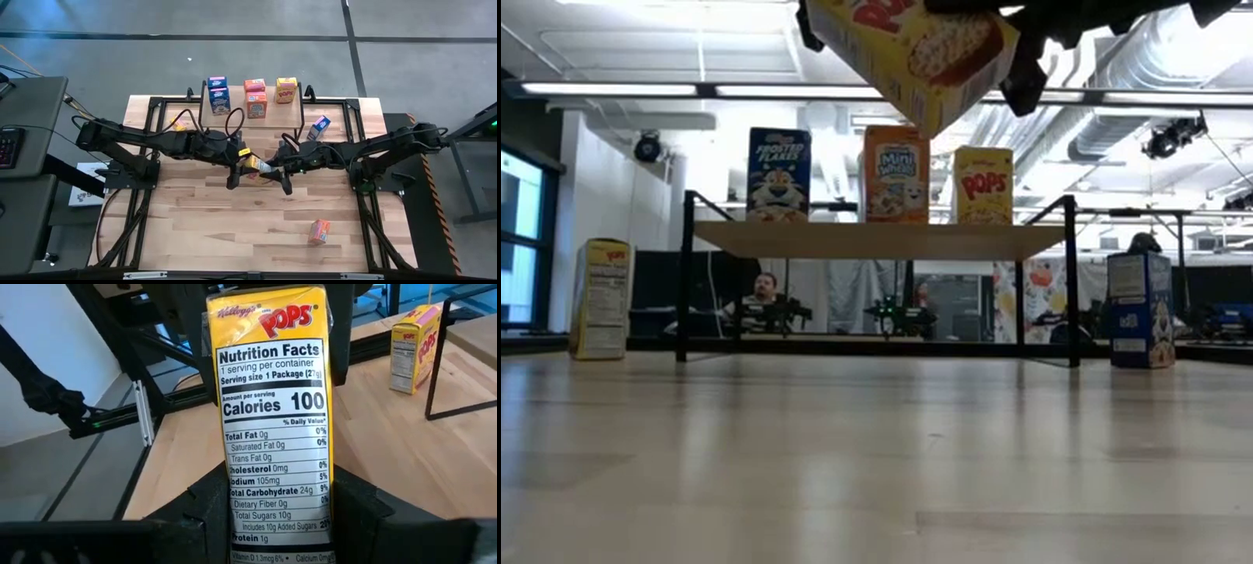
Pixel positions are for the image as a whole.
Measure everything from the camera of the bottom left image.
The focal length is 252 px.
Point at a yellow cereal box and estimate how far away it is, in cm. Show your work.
Position in the image: (271, 417)
Endpoints: (222, 430), (331, 423)
Size in pixels = √((331 − 222)² + (430 − 423)²) = 109 px
Real size ≈ 3.6 cm
Distance from the camera = focal length × real size ÷ size in pixels = 252 × 3.6 ÷ 109 = 8.3 cm
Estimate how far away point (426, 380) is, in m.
0.457
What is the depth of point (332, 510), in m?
0.082
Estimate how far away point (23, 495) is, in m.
2.014
